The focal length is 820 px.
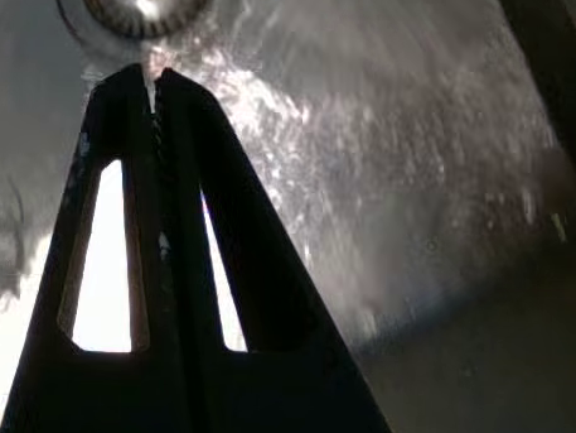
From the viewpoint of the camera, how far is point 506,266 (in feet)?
1.78

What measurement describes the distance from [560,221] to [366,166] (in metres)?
0.12

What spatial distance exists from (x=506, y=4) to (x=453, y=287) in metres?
0.18

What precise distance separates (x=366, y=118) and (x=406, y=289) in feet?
0.36

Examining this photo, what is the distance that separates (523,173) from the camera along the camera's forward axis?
1.836ft

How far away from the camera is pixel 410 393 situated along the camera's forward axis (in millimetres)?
472

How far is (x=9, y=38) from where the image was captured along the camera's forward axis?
48.8 cm

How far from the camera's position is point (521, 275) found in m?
0.54

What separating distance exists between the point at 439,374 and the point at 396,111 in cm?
16.7

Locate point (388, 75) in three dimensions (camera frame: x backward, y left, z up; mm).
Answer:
(-551, -62, 91)

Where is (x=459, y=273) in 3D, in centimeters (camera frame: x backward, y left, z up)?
(-54.3, -9.9, -3.3)

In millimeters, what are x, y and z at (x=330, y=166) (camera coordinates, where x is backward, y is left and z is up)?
(-543, -25, 33)

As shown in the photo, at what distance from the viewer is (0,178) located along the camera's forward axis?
19.32 inches

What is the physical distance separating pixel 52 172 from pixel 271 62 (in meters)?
0.16

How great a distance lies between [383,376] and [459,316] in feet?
0.21

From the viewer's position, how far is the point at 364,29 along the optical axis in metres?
0.55

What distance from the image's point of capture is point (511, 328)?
1.633 ft

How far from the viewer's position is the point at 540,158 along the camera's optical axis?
0.56 metres
